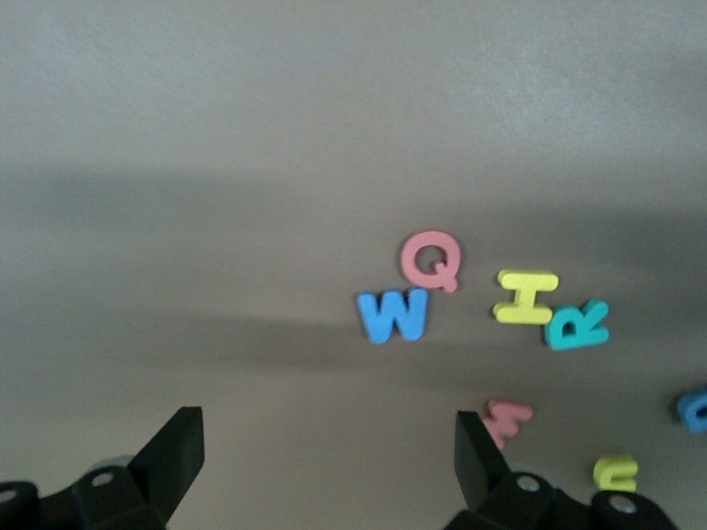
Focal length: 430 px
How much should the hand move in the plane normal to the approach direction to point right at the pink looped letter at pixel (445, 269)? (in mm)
Right: 59 mm / up: 55 mm
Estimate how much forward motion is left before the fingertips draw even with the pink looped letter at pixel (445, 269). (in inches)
Approximately 3.1 in
